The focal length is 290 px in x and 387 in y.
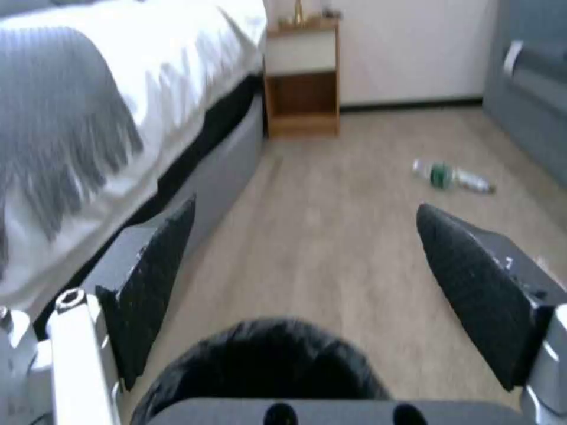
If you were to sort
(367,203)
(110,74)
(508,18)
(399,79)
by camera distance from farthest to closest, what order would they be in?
1. (399,79)
2. (508,18)
3. (367,203)
4. (110,74)

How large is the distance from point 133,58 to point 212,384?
1.701 feet

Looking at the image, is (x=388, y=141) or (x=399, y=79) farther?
(x=399, y=79)

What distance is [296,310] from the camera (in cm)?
76.1

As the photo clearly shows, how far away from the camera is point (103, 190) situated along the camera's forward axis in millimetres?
531

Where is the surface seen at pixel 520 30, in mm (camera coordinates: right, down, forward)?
(1140, -658, 1399)

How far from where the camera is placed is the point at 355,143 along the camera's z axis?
1.507 metres

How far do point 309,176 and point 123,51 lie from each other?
0.839m

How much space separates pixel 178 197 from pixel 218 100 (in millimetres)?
371

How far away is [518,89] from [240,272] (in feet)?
4.458

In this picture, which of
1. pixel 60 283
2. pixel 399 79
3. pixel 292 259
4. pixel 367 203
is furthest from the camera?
pixel 399 79

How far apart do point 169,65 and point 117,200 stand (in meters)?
0.301

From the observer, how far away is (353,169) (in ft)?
4.271

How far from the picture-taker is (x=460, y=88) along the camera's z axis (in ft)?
5.560

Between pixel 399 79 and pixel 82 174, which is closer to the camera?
pixel 82 174

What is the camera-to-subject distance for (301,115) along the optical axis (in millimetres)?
1704

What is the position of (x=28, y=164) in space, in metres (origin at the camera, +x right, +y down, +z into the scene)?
(-0.364, -0.050, 0.407)

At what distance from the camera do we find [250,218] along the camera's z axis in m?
1.097

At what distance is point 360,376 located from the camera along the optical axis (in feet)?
1.035

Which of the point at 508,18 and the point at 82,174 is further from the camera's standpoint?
the point at 508,18

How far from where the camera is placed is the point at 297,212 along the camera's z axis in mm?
1092

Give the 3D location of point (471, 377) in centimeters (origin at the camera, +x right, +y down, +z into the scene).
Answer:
(38.2, 25.4, 59.1)

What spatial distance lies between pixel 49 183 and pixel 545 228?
125.3 cm
